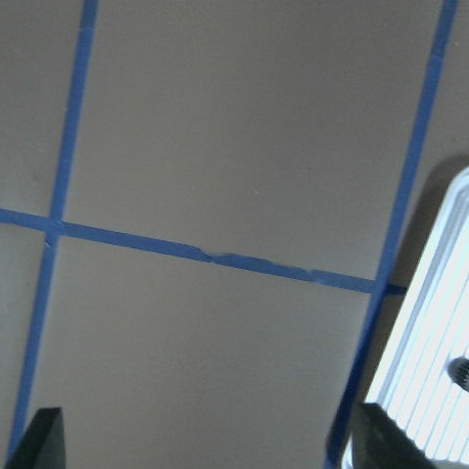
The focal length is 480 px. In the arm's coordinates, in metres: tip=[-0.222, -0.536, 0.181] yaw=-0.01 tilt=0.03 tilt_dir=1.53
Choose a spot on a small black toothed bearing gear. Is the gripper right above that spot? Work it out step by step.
Small black toothed bearing gear: pixel (468, 375)
Going straight down, the gripper lands at: (186, 303)
Offset right in the picture: about 0.202 m
Offset up in the picture: about -0.056 m
Picture right, in the arm's axes = (cos(yaw), sin(yaw)) = (cos(-0.01), sin(-0.01)) = (1.000, -0.010)
Picture up, in the arm's axes = (-sin(yaw), cos(yaw)) = (0.010, 1.000)
Move = offset right * picture right + offset up * picture up = 0.202 * (1.000, -0.010) + (-0.056) * (0.010, 1.000) = (0.201, -0.058) m
New position = tip + move = (-0.222, -0.536) + (0.201, -0.058) = (-0.021, -0.594) m
Length of the move = sqrt(0.201^2 + (-0.058)^2) = 0.209 m
Lined up (within 0.02 m)? 0.209 >= 0.02, so no
